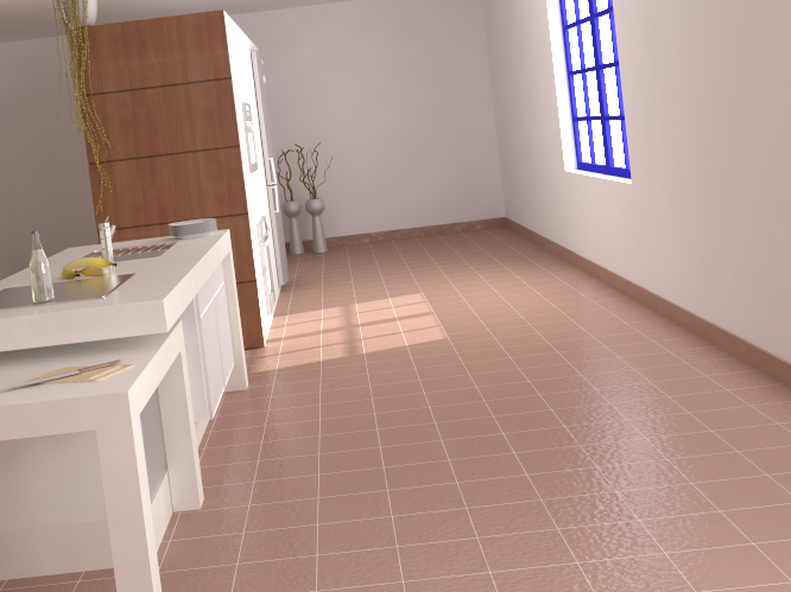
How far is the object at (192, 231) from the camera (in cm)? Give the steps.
Opposite edges: (170, 231), (215, 230)
Physical size ≈ 22.1 cm
Apparent size = √((215 − 170)² + (231 − 230)²) = 45 px
Focal length ≈ 1050 px
Depth = focal length × physical size / apparent size = 1050 × 22.1 / 45 = 515.7 cm
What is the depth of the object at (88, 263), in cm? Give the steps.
Opposite edges: (63, 274), (113, 262)
Physical size ≈ 19.5 cm
Apparent size = √((113 − 63)² + (274 − 262)²) = 51 px
Depth = focal length × physical size / apparent size = 1050 × 19.5 / 51 = 401.5 cm
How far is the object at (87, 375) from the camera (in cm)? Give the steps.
Opposite edges: (28, 382), (133, 363)
Physical size ≈ 29.9 cm
Apparent size = √((133 − 28)² + (382 − 363)²) = 107 px
Depth = focal length × physical size / apparent size = 1050 × 29.9 / 107 = 293.4 cm
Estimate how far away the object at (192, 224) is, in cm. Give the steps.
Opposite edges: (168, 226), (216, 223)
Physical size ≈ 23.2 cm
Apparent size = √((216 − 168)² + (226 − 223)²) = 48 px
Depth = focal length × physical size / apparent size = 1050 × 23.2 / 48 = 507.5 cm
